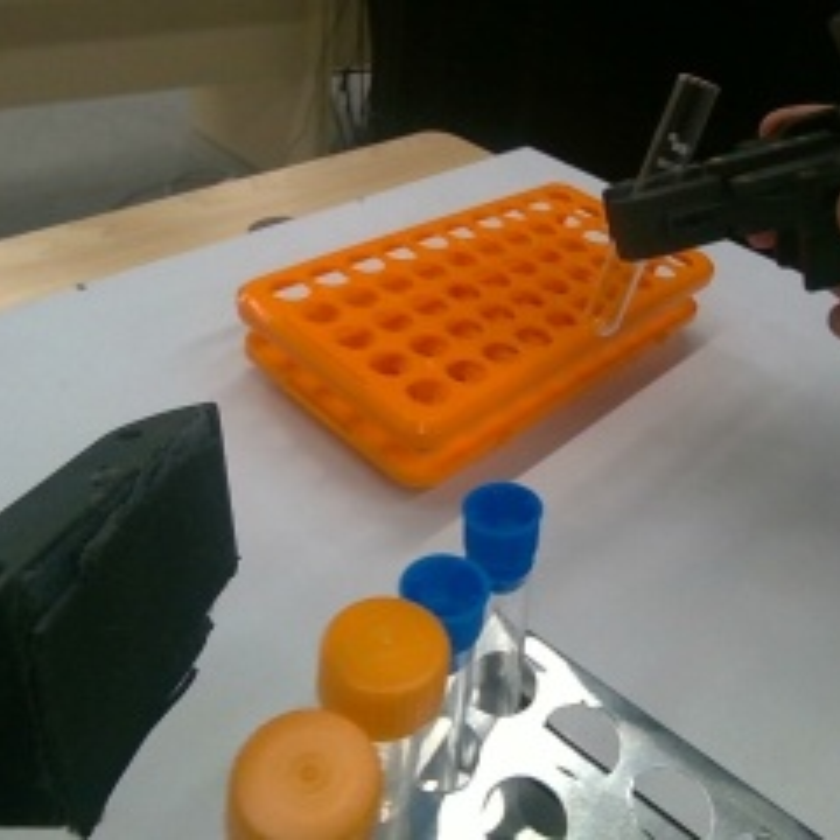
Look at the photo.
Against the orange-capped graduated tube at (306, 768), is the blue cap at (502, 505) farther from or nearer to the camera? Reply farther or closer. farther
If the blue cap at (502, 505) stays put, which way does the orange-capped graduated tube go to reach it, right or left? right
In image coordinates, must the blue cap at (502, 505) move up or down to reach the orange-capped graduated tube? down
